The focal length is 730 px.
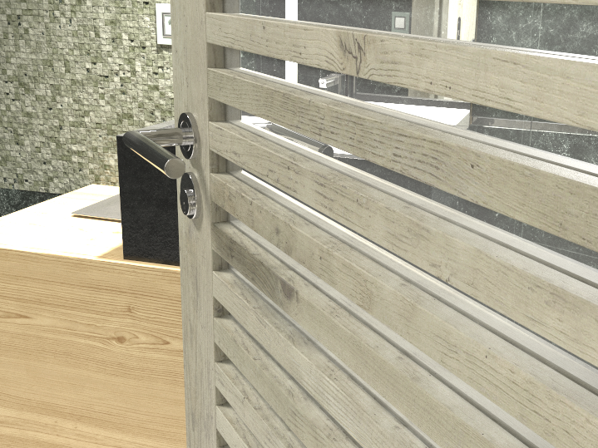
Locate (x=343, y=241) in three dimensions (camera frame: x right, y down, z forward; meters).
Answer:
(0.04, 0.02, 0.69)

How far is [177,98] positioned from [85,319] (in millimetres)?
1163

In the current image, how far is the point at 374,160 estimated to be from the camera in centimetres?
58

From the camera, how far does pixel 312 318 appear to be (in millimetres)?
725

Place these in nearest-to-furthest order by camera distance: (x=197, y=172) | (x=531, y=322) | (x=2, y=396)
(x=531, y=322) → (x=197, y=172) → (x=2, y=396)

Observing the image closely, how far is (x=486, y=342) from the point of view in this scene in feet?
1.60

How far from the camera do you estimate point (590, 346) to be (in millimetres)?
391

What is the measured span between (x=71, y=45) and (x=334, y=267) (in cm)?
216

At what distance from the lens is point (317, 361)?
2.44 feet

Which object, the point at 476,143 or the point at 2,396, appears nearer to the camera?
the point at 476,143

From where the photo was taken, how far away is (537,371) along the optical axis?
1.47 feet

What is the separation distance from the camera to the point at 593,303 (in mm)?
386

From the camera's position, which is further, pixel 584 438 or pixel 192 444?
pixel 192 444

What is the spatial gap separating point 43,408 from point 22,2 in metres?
1.33

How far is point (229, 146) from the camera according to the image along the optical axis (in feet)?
2.86

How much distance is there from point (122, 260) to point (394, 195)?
1.47 meters

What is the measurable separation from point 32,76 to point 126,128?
0.38 m

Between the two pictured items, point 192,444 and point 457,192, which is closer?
point 457,192

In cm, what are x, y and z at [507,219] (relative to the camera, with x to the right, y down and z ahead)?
(14, 0, 47)

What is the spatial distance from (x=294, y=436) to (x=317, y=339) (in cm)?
19

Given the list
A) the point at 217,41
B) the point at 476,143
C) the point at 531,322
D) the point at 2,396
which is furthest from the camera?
the point at 2,396

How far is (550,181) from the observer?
1.32ft

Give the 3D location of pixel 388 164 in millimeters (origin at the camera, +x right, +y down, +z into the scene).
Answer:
(69, -46, 561)
